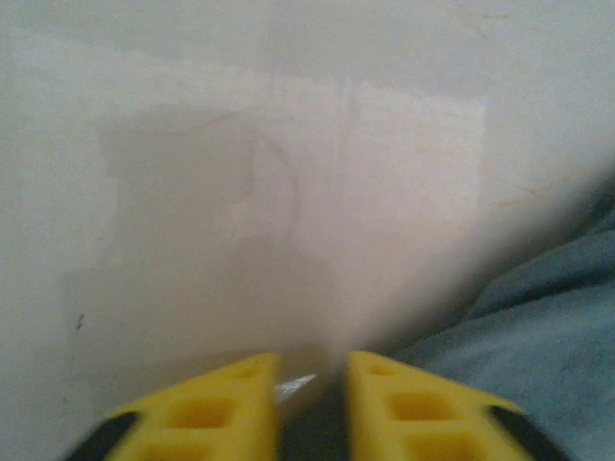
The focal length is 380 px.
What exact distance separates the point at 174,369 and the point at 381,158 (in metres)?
0.067

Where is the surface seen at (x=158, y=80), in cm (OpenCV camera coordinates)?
(-2.9, -2.9, 7.2)

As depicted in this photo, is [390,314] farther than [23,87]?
Yes

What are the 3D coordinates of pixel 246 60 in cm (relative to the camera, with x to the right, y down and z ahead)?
(-1.3, -3.5, 7.7)

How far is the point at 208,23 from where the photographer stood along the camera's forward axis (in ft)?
0.240

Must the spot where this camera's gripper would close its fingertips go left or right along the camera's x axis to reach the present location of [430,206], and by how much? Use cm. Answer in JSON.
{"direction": "right", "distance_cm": 2.9}

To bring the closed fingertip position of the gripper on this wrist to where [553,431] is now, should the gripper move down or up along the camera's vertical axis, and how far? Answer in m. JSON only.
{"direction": "down", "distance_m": 0.020}

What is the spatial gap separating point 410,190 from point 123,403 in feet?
0.270

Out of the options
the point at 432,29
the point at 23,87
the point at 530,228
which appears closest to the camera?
the point at 23,87

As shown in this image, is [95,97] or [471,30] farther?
[471,30]

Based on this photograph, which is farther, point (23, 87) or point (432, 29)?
point (432, 29)

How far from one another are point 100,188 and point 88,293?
0.021 m

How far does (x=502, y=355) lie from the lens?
90 mm

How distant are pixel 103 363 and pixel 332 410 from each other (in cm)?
5.7

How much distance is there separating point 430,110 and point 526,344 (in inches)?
2.41

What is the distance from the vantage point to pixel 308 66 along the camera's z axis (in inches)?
3.17

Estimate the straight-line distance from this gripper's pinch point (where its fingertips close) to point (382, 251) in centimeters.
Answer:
3.4

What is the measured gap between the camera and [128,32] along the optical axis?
69mm

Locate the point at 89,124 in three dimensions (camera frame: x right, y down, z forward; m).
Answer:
(-0.041, -0.020, 0.070)

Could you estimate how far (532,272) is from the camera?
0.306 feet

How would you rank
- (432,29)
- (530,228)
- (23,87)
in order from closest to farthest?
(23,87) < (432,29) < (530,228)

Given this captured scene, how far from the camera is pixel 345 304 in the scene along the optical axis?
0.308 ft

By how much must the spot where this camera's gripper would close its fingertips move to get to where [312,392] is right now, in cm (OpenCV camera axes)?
(0.0, 0.6, 0.2)

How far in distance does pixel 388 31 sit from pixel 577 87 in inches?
2.35

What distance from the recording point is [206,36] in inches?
2.89

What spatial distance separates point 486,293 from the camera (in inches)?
3.78

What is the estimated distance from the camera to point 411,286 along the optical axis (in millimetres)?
99
